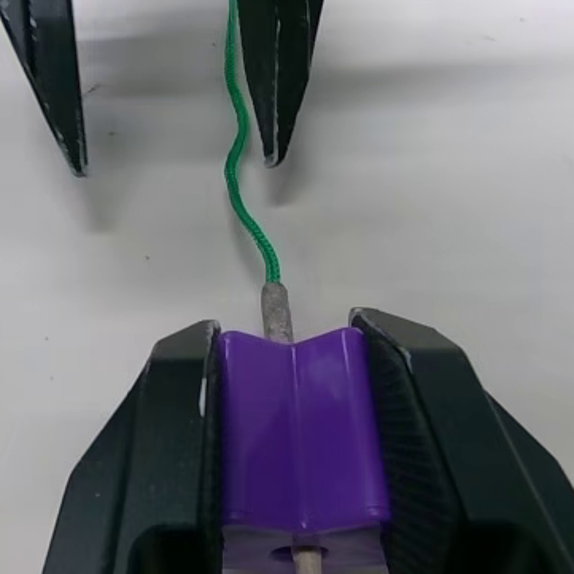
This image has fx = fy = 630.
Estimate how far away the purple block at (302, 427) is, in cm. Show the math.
Physical size ≈ 2.8 cm
Edge pixels: (299, 344), (307, 542)
Size in pixels = √((307 - 299)² + (542 - 344)²) = 198 px
Distance from the camera = focal length · physical size / size in pixels = 630 · 2.8 / 198 = 8.9 cm
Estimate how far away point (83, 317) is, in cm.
13.0
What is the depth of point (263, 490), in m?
0.077
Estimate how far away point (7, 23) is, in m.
0.128
